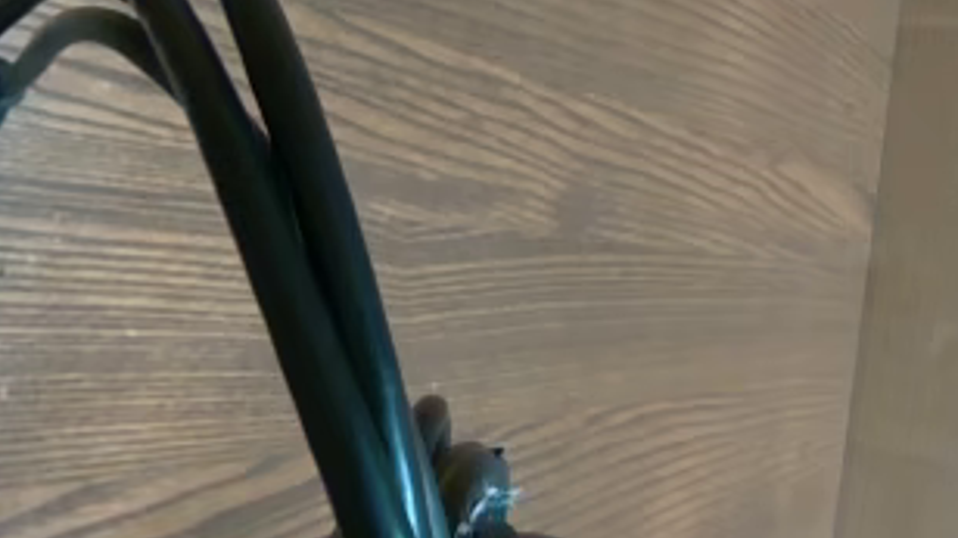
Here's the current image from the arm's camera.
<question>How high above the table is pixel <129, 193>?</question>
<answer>approx. 0.0 centimetres</answer>
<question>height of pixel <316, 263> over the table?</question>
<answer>approx. 20.9 centimetres</answer>
